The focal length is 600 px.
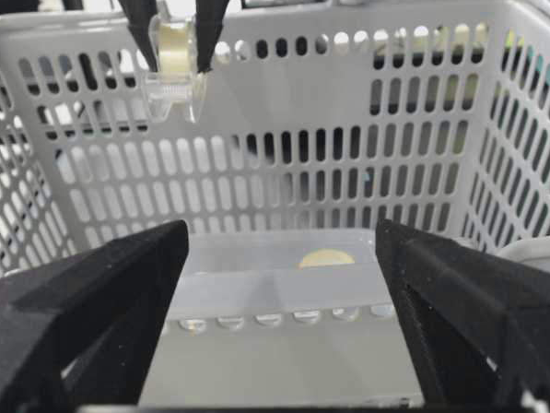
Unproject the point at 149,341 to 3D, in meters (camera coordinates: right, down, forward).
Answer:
(-0.027, 0.029, 0.130)

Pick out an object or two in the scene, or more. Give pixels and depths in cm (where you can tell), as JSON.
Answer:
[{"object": "shopping basket", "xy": [347, 131], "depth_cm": 50.0}, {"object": "tape dispenser", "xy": [173, 71]}]

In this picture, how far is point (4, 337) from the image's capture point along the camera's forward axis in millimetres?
81

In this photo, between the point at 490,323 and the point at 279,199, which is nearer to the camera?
the point at 490,323

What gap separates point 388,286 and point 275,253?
333 millimetres

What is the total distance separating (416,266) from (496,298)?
0.033m

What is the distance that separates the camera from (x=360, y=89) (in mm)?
480

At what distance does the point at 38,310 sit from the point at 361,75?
416 mm

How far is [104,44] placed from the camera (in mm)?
441

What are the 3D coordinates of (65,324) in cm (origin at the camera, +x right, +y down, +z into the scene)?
(-3.1, 1.7, 8.8)

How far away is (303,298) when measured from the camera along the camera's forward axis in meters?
0.233

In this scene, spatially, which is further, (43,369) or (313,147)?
(313,147)

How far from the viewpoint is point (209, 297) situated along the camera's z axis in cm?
23.7

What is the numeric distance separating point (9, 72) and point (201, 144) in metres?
0.159

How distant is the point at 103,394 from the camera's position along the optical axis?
11.6 cm

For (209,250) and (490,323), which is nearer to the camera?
(490,323)

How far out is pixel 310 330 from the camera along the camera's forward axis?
0.267 m

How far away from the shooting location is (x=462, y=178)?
1.694ft
